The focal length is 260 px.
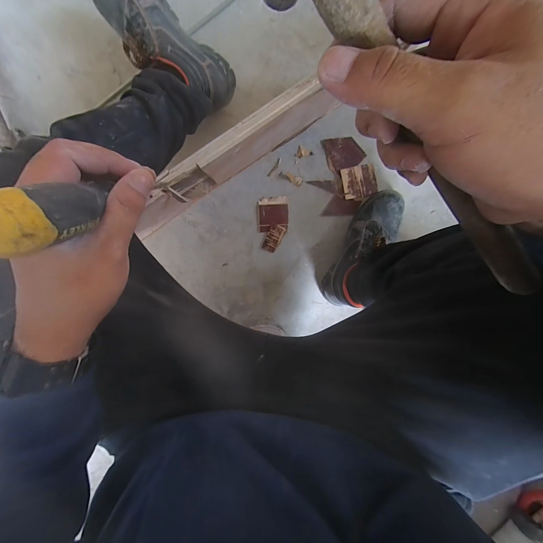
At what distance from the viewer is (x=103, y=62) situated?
57.2 centimetres

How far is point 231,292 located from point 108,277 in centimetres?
47.2

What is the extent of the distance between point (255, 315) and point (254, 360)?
1.284 ft

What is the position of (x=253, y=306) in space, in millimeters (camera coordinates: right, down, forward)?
(-47, 88, 652)

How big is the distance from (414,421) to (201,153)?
1.249 ft

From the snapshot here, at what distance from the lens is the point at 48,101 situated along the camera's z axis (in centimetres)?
58.0

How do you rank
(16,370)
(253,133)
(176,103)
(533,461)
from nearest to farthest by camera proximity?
(16,370)
(533,461)
(253,133)
(176,103)

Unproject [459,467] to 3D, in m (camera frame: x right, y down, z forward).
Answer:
(0.170, 0.177, 0.231)

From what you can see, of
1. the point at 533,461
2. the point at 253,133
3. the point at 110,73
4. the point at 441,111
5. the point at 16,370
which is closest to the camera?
the point at 441,111

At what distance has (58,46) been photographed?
0.57 metres

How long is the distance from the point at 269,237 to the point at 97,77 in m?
0.53

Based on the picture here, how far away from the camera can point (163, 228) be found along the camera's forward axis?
24.44 inches

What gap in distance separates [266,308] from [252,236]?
0.603ft

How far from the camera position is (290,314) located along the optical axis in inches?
26.07

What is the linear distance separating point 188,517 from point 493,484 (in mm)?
258

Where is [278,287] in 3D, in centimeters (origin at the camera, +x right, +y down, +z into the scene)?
(1.7, 4.1, 64.4)

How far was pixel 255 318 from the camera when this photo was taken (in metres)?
0.66

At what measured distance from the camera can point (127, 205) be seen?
0.18 metres

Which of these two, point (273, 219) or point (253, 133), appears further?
point (273, 219)

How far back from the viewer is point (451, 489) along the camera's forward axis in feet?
0.77

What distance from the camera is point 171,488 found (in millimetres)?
204

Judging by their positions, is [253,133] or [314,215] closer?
[253,133]

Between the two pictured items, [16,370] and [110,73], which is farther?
[110,73]
